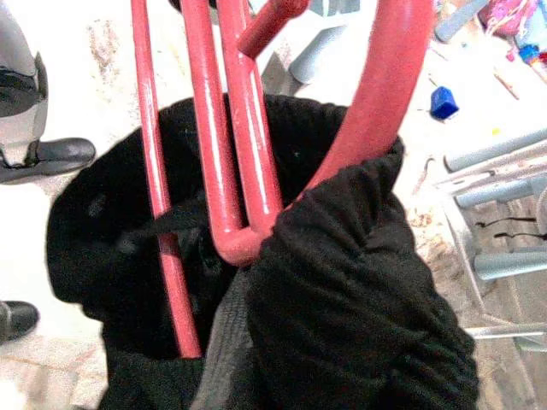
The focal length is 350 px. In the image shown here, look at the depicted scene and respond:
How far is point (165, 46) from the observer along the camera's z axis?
854 mm

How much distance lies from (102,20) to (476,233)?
1.282 metres

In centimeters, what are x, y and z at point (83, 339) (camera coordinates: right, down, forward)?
(-36.7, 26.2, 65.5)

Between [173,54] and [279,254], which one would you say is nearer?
[279,254]

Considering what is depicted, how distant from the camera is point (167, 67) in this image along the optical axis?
846mm

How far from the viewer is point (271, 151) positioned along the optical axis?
89 millimetres

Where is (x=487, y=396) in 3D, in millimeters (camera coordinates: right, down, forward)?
(657, 604, 1073)

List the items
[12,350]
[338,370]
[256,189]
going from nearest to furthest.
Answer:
[338,370] < [256,189] < [12,350]

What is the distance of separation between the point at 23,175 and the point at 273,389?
2.558 feet

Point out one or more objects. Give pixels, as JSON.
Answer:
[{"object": "hanger", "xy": [230, 161]}]

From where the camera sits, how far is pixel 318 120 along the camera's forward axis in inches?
3.84

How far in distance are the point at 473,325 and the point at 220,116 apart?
127.5cm

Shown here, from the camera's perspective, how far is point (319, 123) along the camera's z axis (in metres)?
0.098

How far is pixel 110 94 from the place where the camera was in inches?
30.47

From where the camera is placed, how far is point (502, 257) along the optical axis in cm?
105.3

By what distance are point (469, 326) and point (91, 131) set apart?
1.208m

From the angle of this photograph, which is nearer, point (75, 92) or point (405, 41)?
point (405, 41)

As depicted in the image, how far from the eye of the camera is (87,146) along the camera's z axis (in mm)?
725
